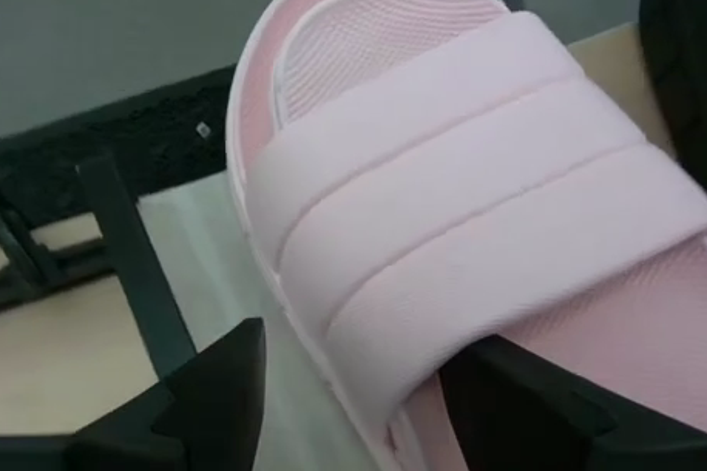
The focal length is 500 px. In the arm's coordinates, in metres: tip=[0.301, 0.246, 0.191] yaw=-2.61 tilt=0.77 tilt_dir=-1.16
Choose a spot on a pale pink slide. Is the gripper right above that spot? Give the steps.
Pale pink slide: pixel (468, 230)
Going straight down, the gripper lands at: (344, 343)
Gap right in the image ≈ 0.028 m
Gap up in the image ≈ 0.023 m
Image right, in the arm's axes = (cos(yaw), sin(yaw)) = (cos(-2.61), sin(-2.61)) = (-0.862, -0.507)
Image up, in the arm's axes = (-sin(yaw), cos(yaw)) = (0.507, -0.862)
Move = gap right × image right + gap up × image up = 0.028 × (-0.862, -0.507) + 0.023 × (0.507, -0.862) = (-0.012, -0.034) m
Target = tip + move = (0.301, 0.246) + (-0.012, -0.034) = (0.289, 0.212) m
Length of the move = √((-0.012)² + (-0.034)²) = 0.036 m
Lined up (within 0.02 m)? 0.036 ≥ 0.02, so no
